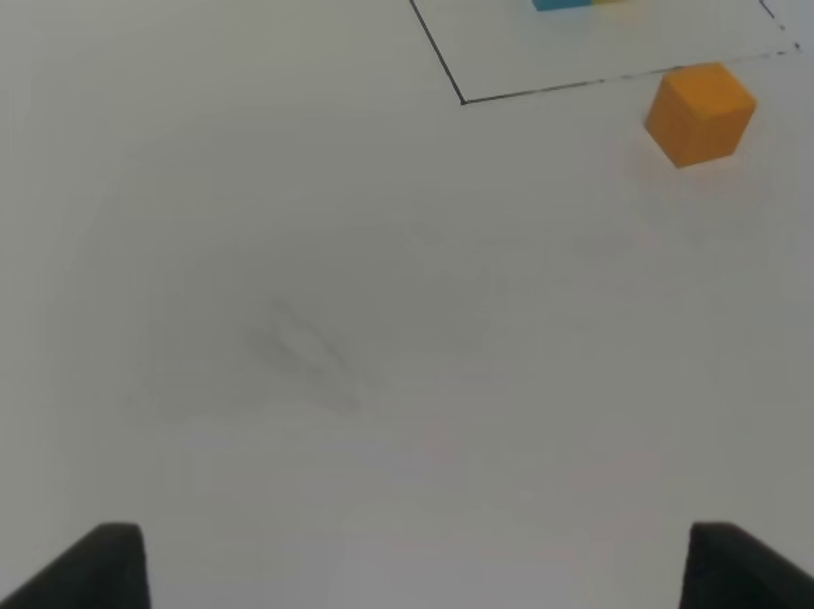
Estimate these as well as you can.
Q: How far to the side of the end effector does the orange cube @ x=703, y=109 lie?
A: Approximately 6.5 inches to the right.
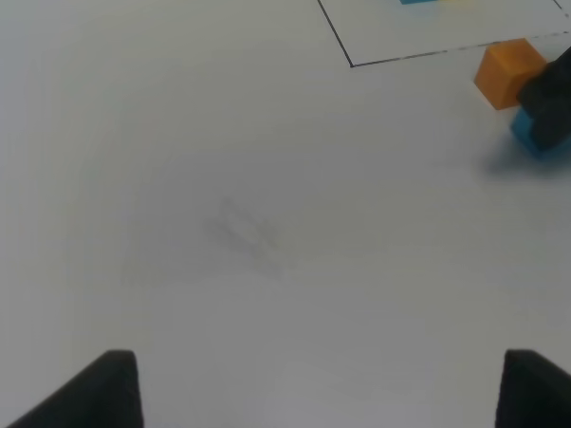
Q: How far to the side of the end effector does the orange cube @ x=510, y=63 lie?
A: Approximately 6.5 inches to the right.
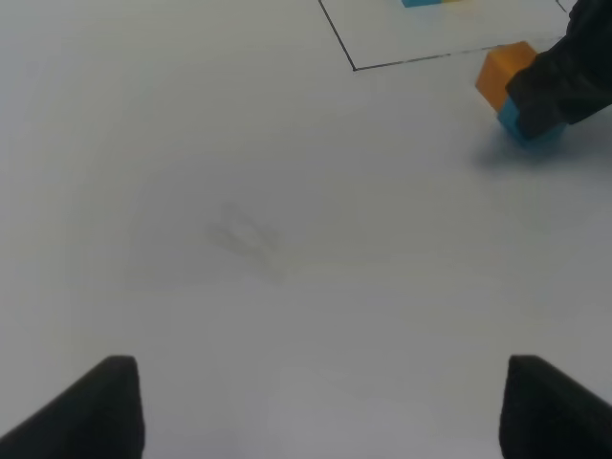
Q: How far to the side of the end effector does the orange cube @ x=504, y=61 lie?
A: Approximately 6.2 inches to the right.
